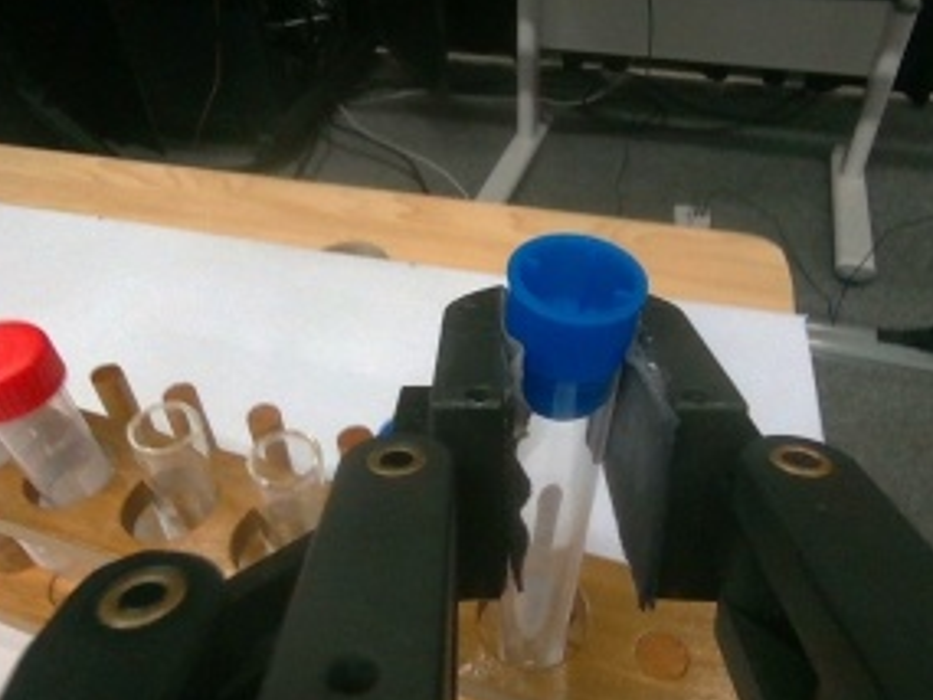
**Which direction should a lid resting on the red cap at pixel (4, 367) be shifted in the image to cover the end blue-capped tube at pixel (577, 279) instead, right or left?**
Right.

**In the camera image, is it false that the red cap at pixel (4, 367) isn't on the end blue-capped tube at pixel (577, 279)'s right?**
No.

